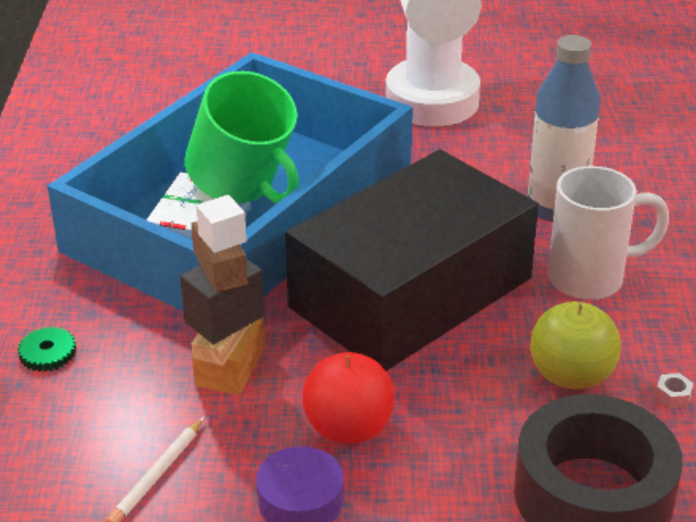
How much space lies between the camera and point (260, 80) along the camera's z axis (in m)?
1.211

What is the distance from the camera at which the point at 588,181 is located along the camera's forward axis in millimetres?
1170

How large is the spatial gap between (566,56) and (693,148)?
26.0cm

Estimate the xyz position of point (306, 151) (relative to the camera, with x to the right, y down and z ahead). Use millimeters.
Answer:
(-42, -113, 1356)

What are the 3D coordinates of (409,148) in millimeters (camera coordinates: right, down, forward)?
(61, -112, 1312)

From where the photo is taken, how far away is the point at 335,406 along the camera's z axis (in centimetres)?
99.0

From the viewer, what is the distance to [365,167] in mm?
1248

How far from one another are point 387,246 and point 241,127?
0.249m

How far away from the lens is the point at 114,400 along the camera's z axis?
1.069 metres

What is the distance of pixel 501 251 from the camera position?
1135mm

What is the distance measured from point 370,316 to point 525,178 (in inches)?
12.78

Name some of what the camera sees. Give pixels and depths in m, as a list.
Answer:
- pen (152,475): 0.992 m
- cylinder (300,489): 0.962 m
- mug (596,232): 1.125 m

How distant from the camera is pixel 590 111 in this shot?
3.909 ft

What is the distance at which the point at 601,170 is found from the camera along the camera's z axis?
1.161 m
